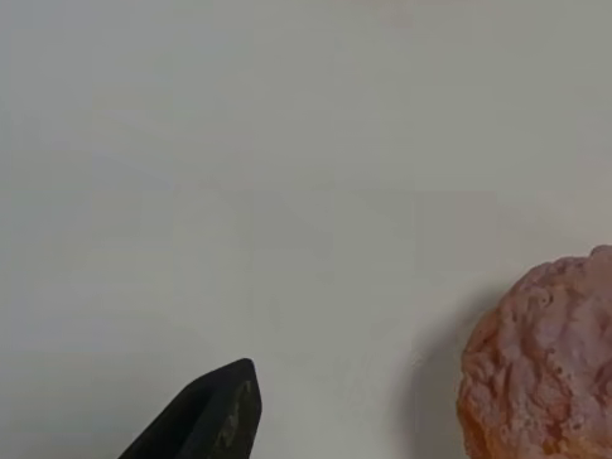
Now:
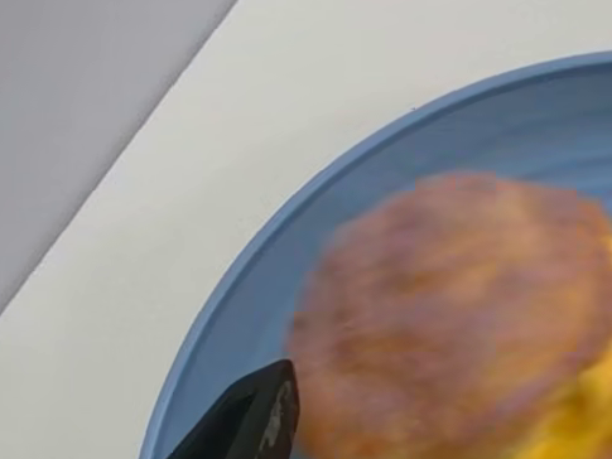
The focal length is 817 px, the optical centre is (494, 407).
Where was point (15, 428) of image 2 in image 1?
out of view
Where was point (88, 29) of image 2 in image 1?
out of view
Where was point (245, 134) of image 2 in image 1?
out of view
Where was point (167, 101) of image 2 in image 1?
out of view
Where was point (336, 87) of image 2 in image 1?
out of view
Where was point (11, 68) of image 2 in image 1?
out of view
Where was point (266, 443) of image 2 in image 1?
on the gripper
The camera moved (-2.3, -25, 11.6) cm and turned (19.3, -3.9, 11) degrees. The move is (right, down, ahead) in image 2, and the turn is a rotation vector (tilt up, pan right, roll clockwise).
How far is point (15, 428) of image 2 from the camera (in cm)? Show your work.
Same point in image 1: out of view, so can't triangulate
Estimated depth: about 21.5 cm
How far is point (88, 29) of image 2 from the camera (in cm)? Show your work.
Same point in image 1: out of view, so can't triangulate
Estimated depth: about 21.2 cm
